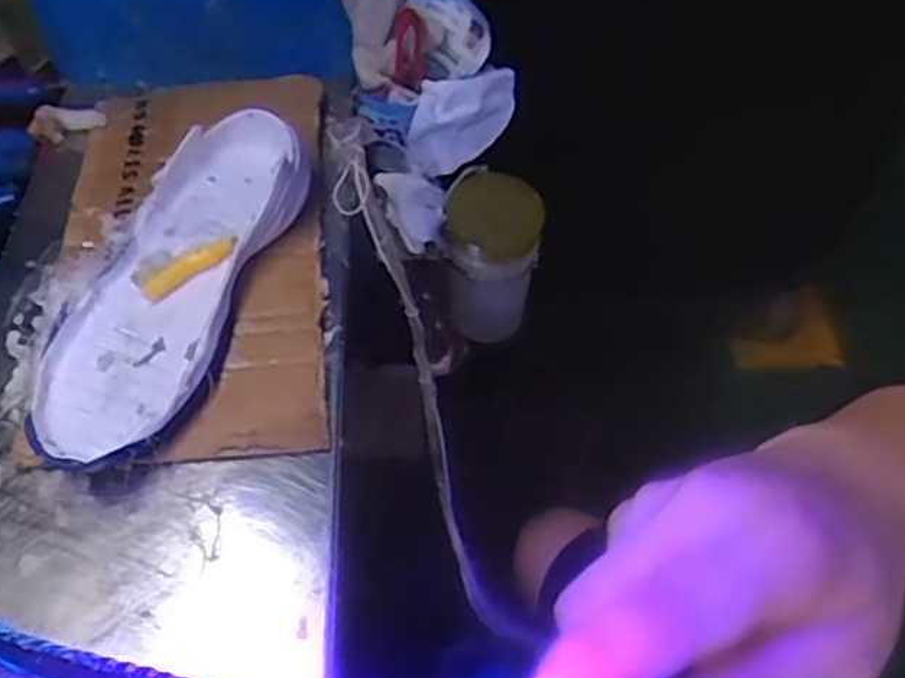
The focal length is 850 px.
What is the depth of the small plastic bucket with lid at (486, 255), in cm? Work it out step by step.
Endpoints: (502, 172), (472, 341)
Real span: about 14.3 cm
Apparent span = sqrt((502 - 472)^2 + (341 - 172)^2) = 172 px
Depth = focal length * real span / apparent span = 850 * 14.3 / 172 = 70.7 cm
